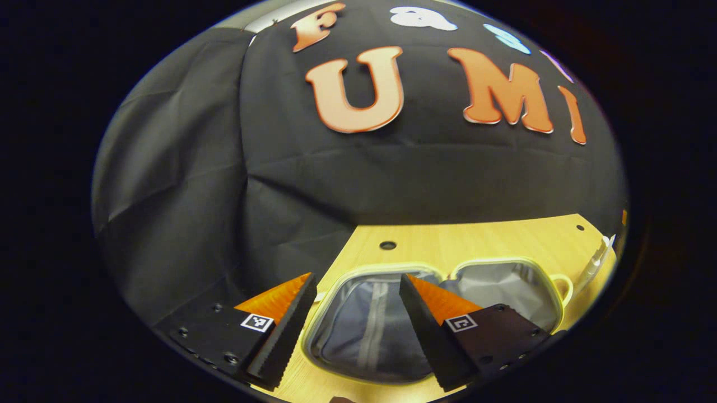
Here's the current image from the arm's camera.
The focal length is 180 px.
The wooden table at (x=482, y=238) to the small pale-yellow suitcase at (x=392, y=313), how far in inches? -> The distance separating the wooden table at (x=482, y=238) and the small pale-yellow suitcase at (x=392, y=313) is roughly 17.8 inches.
From the camera, how far is the wooden table at (x=482, y=238) in inches? -> From the look of it, the wooden table at (x=482, y=238) is 20.3 inches from the camera.
I'd like the distance from the camera to the small pale-yellow suitcase at (x=392, y=313). Report lengths in inches. -> Seen from the camera, the small pale-yellow suitcase at (x=392, y=313) lies at a depth of 11.5 inches.
What is the depth value of the surface at (x=344, y=175) in inches? -> The camera sees the surface at (x=344, y=175) at a depth of 25.0 inches.
Find the depth of the surface at (x=294, y=145). Report lengths in inches. -> The surface at (x=294, y=145) appears at a camera distance of 23.8 inches.
Nearer to camera: the surface at (x=406, y=170), or the surface at (x=347, y=189)? -> Checking the surface at (x=406, y=170) against the surface at (x=347, y=189), the one with less depth is the surface at (x=406, y=170).
